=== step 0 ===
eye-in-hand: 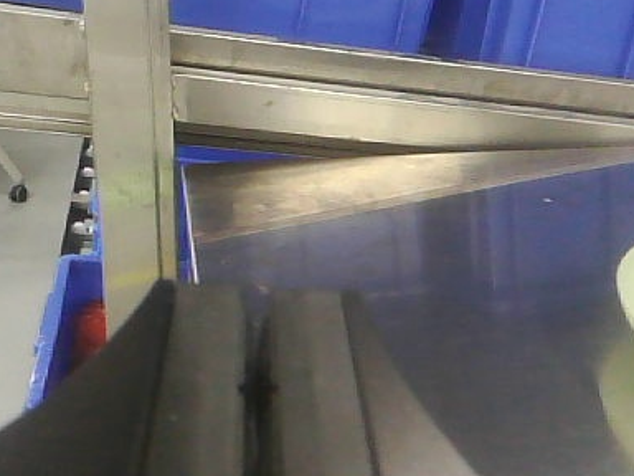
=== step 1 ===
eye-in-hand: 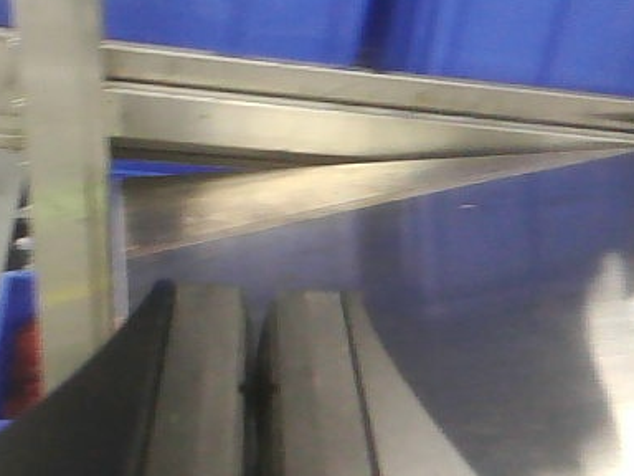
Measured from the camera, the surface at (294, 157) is 0.74 m away.
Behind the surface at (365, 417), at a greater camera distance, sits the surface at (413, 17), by 0.60 m.
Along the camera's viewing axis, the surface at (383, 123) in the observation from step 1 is 0.72 m out.
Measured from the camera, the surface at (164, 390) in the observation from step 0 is 0.09 m away.
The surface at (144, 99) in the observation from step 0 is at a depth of 0.61 m.
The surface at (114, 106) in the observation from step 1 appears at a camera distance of 0.67 m.
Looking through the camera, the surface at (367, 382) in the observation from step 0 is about 0.09 m away.
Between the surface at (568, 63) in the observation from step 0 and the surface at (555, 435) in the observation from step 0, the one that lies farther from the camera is the surface at (568, 63) in the observation from step 0.
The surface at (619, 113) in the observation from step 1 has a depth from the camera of 0.75 m.
